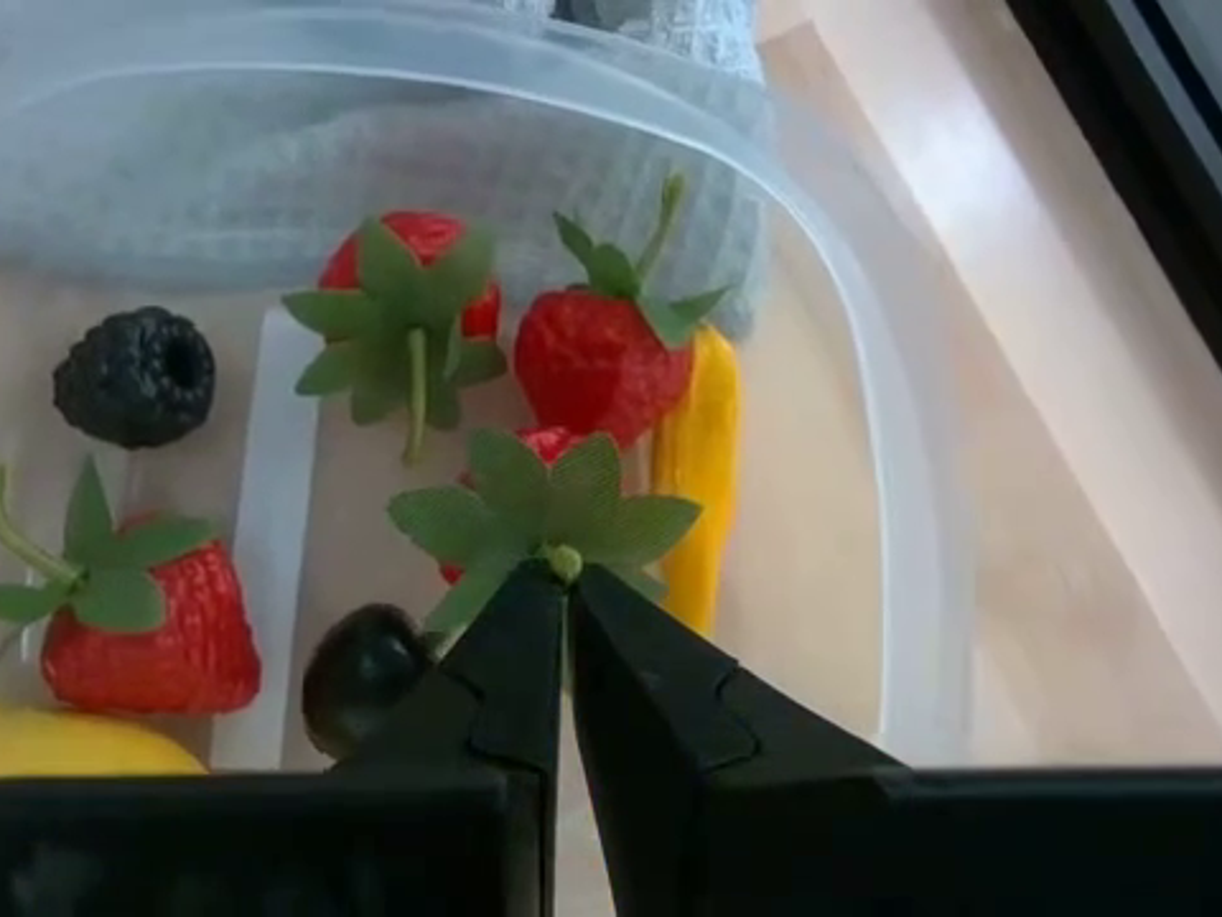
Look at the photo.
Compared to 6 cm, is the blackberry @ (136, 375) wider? no
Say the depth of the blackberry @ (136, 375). About 0.131 m from the camera.
